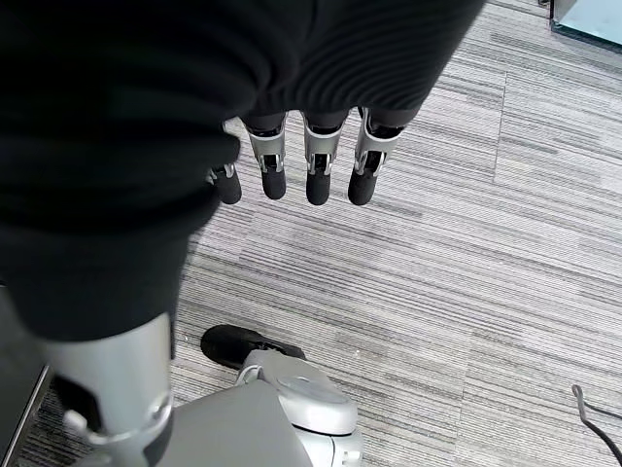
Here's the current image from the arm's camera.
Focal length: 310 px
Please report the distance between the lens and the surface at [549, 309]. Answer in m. The surface at [549, 309] sits about 0.568 metres away.
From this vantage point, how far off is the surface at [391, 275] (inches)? Roughly 23.1 inches from the viewpoint.
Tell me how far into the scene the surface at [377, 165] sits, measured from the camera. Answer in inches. Roughly 6.4 inches from the viewpoint.
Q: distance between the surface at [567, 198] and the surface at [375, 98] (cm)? The distance is about 76.6 centimetres.
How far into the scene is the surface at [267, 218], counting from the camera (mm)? Depth: 620 millimetres.
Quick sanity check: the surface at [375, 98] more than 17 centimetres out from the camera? nope
